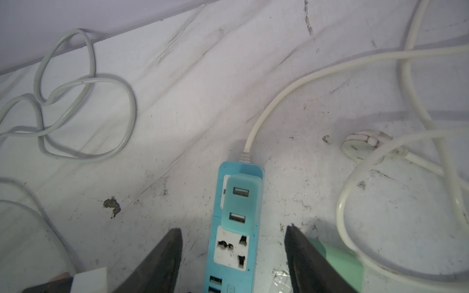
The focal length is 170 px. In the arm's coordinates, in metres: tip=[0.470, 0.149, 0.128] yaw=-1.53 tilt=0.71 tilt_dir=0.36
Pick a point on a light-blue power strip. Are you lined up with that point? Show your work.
Light-blue power strip: pixel (233, 242)
Where the gripper would land if lowered straight down: (240, 222)
Error right in the image: about -0.018 m
Error up in the image: about -0.029 m
Image right, in the arm's axes = (cos(yaw), sin(yaw)) = (cos(-1.53), sin(-1.53)) = (0.041, -0.999)
Image up, in the arm's axes = (-sin(yaw), cos(yaw)) = (0.999, 0.041)
Move = error right * image right + error up * image up = -0.018 * (0.041, -0.999) + (-0.029) * (0.999, 0.041) = (-0.030, 0.017) m
New position = tip + move = (0.470, 0.149) + (-0.030, 0.017) = (0.440, 0.166) m
Length of the move = sqrt((-0.030)^2 + 0.017^2) = 0.034 m
Lined up (within 0.02 m)? 0.034 >= 0.02, so no
